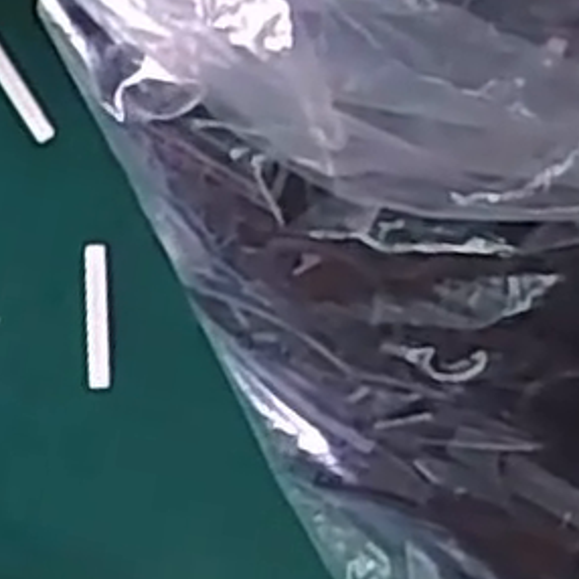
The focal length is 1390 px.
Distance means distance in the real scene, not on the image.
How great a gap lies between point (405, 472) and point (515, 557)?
4.0cm

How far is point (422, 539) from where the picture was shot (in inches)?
16.02

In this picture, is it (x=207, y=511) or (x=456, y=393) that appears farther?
(x=207, y=511)

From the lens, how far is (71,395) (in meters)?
0.429

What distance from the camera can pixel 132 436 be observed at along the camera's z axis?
0.428 m

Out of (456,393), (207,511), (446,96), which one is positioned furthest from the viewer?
(207,511)

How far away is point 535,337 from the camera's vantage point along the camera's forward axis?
0.368m

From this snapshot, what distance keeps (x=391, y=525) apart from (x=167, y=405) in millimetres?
78

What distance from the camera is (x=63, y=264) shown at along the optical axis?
1.445 ft

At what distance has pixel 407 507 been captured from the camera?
40.0 cm

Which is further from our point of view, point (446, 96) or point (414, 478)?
point (414, 478)

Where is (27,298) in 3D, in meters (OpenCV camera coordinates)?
(-0.083, 0.003, 0.437)

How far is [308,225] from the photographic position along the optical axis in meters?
0.360

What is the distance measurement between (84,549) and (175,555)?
0.028 m

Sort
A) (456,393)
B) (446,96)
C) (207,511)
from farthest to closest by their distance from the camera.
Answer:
1. (207,511)
2. (456,393)
3. (446,96)

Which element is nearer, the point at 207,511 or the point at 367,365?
the point at 367,365

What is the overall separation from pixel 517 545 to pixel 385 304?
84 mm

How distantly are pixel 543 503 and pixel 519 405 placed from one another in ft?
0.106

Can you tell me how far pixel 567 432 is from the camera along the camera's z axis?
1.255ft

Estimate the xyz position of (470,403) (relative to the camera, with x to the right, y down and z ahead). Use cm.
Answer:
(4.8, 3.1, 37.6)

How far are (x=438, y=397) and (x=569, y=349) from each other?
37 millimetres

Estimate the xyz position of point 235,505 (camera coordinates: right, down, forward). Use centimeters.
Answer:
(-1.7, 6.6, 42.7)

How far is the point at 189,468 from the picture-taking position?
428 mm
